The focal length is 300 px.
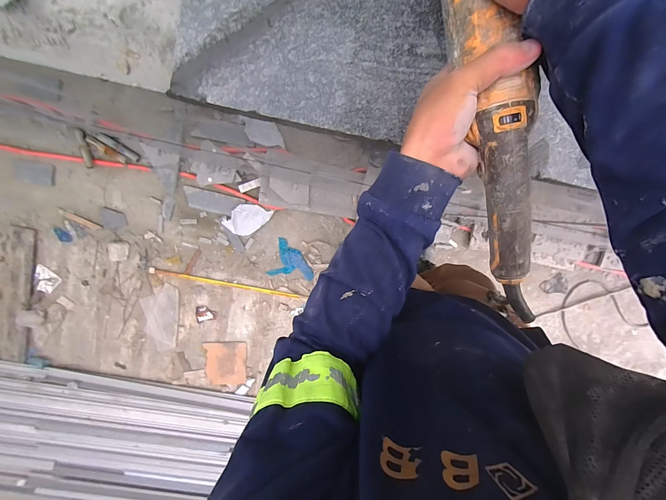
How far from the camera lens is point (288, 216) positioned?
146.2 cm

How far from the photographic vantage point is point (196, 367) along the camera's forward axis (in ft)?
5.15

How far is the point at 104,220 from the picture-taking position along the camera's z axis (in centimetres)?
137.5

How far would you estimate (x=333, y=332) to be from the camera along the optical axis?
28.8 centimetres

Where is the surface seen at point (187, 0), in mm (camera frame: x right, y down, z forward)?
(-140, -240, 292)

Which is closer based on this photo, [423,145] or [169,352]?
[423,145]

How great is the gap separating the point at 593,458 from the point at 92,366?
76.46 inches

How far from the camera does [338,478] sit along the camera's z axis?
0.597 ft

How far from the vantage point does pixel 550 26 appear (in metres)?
0.20

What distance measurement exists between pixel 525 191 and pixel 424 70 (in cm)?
17.0

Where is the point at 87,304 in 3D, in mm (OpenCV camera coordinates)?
(-1163, 259, 1434)

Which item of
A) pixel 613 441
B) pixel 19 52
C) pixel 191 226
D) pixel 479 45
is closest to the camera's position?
pixel 613 441

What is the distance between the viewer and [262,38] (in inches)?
11.93

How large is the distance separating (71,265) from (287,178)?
42.43 inches

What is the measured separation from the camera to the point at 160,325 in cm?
150.6

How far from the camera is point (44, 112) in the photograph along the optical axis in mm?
1212

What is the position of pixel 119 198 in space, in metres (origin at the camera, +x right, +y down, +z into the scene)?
(-0.956, -0.231, 1.355)

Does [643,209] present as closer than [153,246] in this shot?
Yes

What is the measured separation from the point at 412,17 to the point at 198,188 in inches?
50.66

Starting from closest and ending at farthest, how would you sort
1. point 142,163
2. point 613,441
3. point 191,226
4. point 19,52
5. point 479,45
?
point 613,441, point 479,45, point 19,52, point 142,163, point 191,226

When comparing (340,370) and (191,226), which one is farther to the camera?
(191,226)

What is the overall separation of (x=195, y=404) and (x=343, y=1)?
189.8 cm

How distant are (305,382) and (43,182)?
62.93 inches
